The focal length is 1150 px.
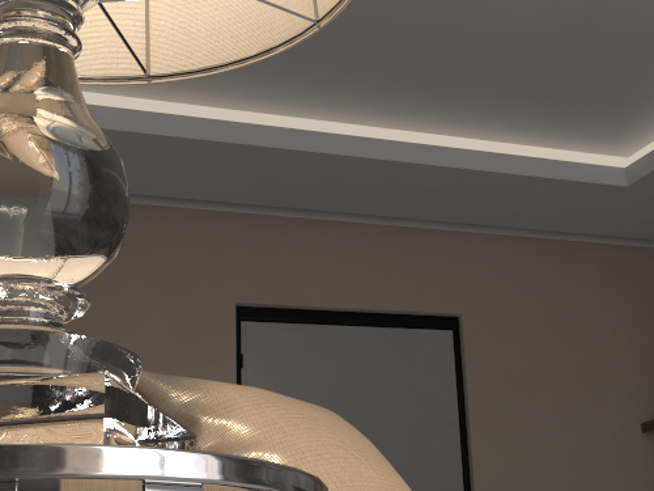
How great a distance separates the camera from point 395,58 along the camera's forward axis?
428 cm

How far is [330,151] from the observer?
460 centimetres

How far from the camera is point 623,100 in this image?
180 inches

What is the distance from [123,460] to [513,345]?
4.73m

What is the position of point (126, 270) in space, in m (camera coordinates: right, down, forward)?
(-0.78, 0.10, 4.90)

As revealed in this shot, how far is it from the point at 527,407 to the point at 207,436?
359 centimetres

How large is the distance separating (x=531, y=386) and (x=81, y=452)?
15.5ft

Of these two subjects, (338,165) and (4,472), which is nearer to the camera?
(4,472)

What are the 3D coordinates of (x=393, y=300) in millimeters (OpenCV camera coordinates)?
(289, 242, 5138)

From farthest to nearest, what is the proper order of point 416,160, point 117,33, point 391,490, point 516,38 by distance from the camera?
1. point 416,160
2. point 516,38
3. point 391,490
4. point 117,33

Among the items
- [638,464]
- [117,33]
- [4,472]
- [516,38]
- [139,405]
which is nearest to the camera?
[4,472]

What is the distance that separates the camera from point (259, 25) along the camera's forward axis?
1047 mm

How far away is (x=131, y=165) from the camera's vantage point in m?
4.68

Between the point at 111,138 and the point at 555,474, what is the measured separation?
7.60 ft

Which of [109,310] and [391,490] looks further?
[109,310]

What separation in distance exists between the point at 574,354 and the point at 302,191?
1470 mm

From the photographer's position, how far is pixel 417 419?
16.5 ft

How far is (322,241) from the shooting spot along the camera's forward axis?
5160 mm

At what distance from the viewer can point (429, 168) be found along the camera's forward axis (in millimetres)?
4721

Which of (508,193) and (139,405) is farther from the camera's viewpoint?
(508,193)

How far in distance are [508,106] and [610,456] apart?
5.58 feet

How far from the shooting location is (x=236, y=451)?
5.56ft

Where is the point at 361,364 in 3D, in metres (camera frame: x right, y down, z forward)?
(0.15, 0.51, 5.05)
